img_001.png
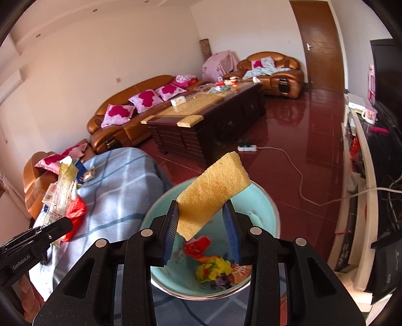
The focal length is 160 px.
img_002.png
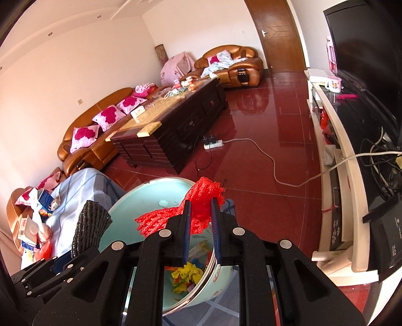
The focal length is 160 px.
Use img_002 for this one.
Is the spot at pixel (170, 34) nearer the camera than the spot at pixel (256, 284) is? No.
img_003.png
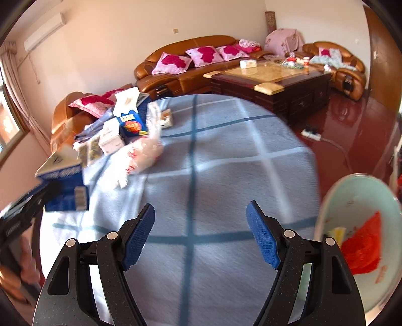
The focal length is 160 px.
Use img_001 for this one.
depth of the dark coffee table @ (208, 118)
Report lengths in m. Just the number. 1.13
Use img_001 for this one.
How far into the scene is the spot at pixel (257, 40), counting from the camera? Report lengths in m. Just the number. 2.45
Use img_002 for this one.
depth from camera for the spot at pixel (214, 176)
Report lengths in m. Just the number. 1.08
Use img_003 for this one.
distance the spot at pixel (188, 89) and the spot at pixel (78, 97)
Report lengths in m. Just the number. 1.40
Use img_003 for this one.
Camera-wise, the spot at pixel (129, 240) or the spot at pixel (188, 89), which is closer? spot at pixel (129, 240)
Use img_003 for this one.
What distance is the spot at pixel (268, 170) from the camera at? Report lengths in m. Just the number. 0.18
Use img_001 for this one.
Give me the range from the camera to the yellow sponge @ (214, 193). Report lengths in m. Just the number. 0.11
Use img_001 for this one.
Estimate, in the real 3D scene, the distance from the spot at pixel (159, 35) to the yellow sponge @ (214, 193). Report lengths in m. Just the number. 3.99
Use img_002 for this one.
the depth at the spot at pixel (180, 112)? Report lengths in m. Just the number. 1.21
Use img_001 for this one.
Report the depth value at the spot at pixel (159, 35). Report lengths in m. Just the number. 2.56
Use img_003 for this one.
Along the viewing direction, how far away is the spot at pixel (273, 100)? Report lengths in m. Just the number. 0.81
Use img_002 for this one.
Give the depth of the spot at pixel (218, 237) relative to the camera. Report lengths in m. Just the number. 0.07
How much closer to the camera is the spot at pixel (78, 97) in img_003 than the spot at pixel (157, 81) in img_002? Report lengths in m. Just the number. 2.17
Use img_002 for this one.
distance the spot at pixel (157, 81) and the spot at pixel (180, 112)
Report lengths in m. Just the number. 2.96
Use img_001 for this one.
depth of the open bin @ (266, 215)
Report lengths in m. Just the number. 0.23
